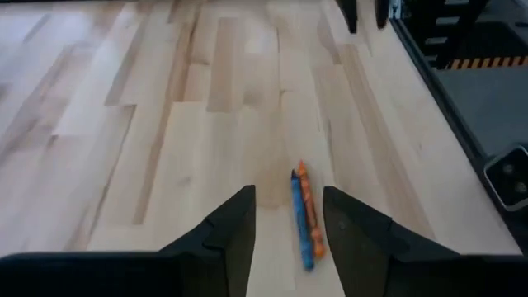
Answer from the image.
Question: how far is the orange crayon near (x=316, y=234) in front of gripper along the direction its pointing
Answer: 8.8cm.

Question: need to line the fingers up with the orange crayon near (x=316, y=234), which way, left or right?
Answer: Right.

Question: Determine the lateral and vertical displacement of the end effector required to align it with the blue crayon near (x=307, y=252) in the gripper frame.
Answer: Right by 2.3cm and down by 9.5cm.

Question: In image space from the wrist cam, does the gripper go up or down toward the orange crayon near (x=316, y=234)?
Answer: Down.

Question: What is the remaining forward travel for the fingers to reach the blue crayon near (x=307, y=252)?
Answer: 7.8cm.

